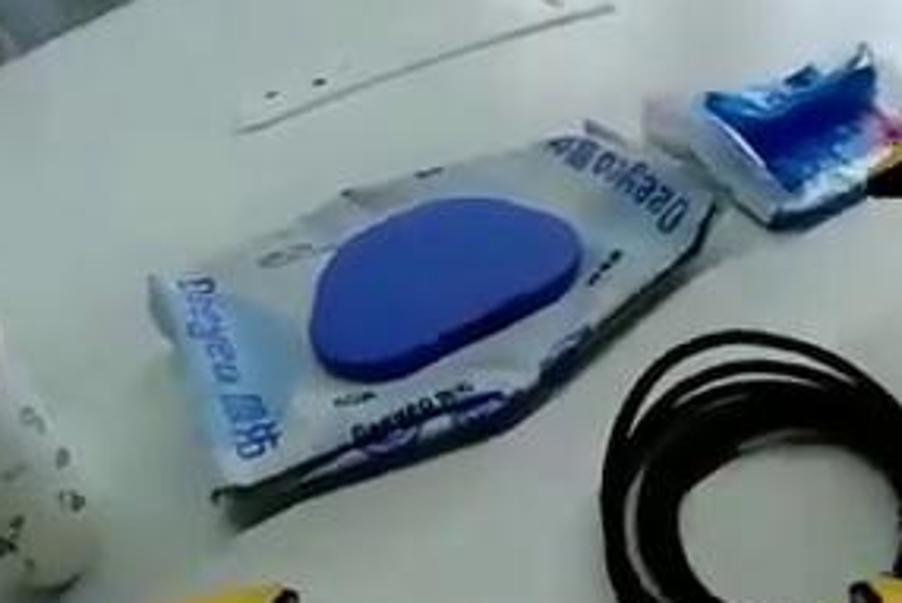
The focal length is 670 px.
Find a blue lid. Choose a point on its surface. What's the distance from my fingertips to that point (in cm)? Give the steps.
Where the fingertips would meet: at (537, 570), depth ≈ 12.4 cm
Blue lid: at (449, 269), depth ≈ 25.1 cm
Ahead = object depth − fingertip depth = 25.1 − 12.4 = 12.7 cm
Right of the fingertips ≈ -3.6 cm
Down from the fingertips ≈ -6.7 cm
Total distance = √(ahead² + right² + down²) = √(12.7² + (-3.6)² + (-6.7)²) = 14.8 cm
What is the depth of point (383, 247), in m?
0.260
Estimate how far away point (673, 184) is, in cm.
26.9
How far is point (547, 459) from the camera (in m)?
0.206
